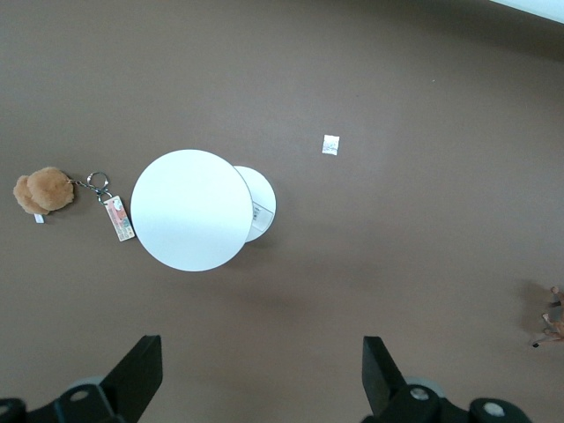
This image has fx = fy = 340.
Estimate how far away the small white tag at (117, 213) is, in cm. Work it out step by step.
Physical span: about 6.9 cm
Edges: (110, 198), (128, 238)
Span in pixels = sqrt((128 - 110)^2 + (238 - 198)^2) = 44 px
Depth = focal length * physical span / span in pixels = 340 * 6.9 / 44 = 53.3 cm
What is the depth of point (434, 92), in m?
0.543
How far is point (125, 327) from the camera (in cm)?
56.2
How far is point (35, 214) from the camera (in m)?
0.525
